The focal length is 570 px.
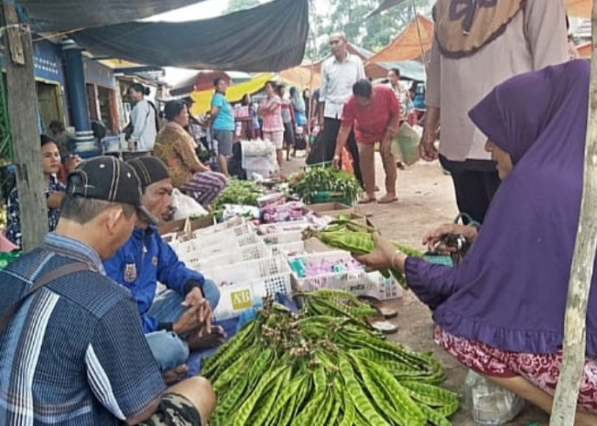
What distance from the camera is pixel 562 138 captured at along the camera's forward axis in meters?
2.28

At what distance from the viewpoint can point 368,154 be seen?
8.36 metres

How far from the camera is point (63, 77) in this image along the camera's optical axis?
42.1 feet

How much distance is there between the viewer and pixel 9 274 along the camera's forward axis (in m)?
1.72

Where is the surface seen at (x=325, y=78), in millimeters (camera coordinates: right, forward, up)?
(434, 9231, 2168)

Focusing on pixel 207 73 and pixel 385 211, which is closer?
pixel 385 211

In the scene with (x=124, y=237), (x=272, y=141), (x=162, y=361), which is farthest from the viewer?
(x=272, y=141)

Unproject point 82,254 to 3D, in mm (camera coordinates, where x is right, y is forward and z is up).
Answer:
(-670, 1784, -130)

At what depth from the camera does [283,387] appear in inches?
99.4

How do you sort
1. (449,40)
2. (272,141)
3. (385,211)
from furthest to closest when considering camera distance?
(272,141), (385,211), (449,40)

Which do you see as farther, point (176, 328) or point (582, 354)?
point (176, 328)

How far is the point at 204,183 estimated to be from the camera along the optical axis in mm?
7442

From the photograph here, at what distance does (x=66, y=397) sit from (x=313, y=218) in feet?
13.6

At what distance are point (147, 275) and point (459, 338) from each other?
5.86 ft

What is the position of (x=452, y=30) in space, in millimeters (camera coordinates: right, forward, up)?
(1015, 3784, 1202)

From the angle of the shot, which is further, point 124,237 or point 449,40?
point 449,40

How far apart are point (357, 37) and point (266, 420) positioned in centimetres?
5641

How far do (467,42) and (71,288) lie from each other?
2.99m

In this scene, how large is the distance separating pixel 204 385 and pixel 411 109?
580 inches

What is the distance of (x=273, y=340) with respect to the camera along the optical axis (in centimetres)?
270

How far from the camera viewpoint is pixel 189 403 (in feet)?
6.85

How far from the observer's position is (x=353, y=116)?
325 inches

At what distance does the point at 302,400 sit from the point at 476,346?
0.78 m
